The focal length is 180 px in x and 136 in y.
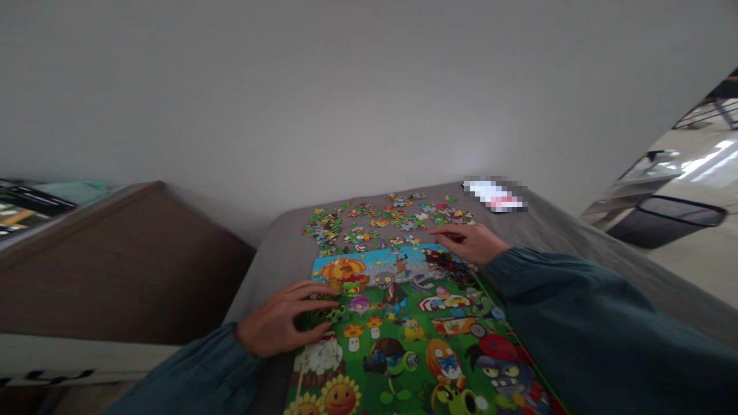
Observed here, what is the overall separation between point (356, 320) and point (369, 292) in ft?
0.172

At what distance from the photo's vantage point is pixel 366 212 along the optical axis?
49.8 cm

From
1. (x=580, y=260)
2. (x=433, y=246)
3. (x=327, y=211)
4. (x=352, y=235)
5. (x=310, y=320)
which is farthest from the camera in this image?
(x=327, y=211)

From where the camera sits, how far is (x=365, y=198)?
55.5 cm

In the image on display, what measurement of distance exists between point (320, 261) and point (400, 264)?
6.50 inches

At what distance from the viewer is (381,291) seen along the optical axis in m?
0.310

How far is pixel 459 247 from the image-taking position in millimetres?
289

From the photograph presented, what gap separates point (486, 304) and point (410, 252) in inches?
5.94

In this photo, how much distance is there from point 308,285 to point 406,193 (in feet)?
1.284

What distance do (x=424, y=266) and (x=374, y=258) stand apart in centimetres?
9.7

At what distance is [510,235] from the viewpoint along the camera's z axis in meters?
0.373

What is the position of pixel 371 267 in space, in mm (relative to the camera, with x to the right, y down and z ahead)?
(-5, 151, 351)

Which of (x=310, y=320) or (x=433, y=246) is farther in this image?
(x=433, y=246)

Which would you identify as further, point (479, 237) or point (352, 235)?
point (352, 235)

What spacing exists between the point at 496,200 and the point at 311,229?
0.479 metres

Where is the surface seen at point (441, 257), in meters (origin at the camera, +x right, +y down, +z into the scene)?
(0.127, 0.126, 0.352)

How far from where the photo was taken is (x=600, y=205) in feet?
3.745

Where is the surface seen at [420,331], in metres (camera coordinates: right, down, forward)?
(0.063, 0.223, 0.252)

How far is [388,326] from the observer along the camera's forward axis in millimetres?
263

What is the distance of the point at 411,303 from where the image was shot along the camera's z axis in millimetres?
285

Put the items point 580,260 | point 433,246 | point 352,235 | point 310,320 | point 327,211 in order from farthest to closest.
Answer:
point 327,211 → point 352,235 → point 433,246 → point 310,320 → point 580,260

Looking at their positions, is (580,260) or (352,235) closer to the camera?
(580,260)

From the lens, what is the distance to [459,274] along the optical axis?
12.51 inches
